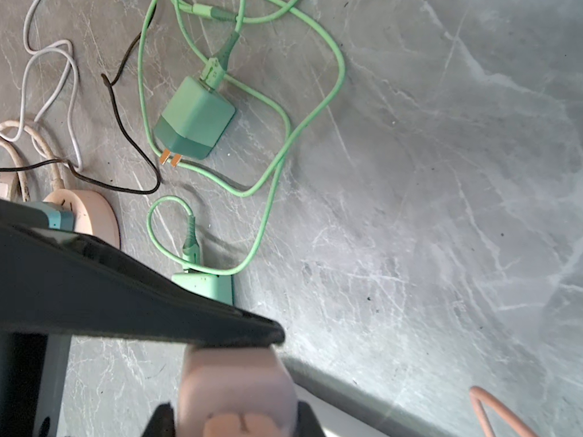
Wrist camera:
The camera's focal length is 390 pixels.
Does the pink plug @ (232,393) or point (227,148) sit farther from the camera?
point (227,148)
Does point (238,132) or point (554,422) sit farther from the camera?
point (238,132)
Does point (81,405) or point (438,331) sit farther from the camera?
point (81,405)
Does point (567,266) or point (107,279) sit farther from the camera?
point (567,266)
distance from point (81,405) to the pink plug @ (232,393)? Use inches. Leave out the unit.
13.9
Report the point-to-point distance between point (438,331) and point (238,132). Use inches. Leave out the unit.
6.8
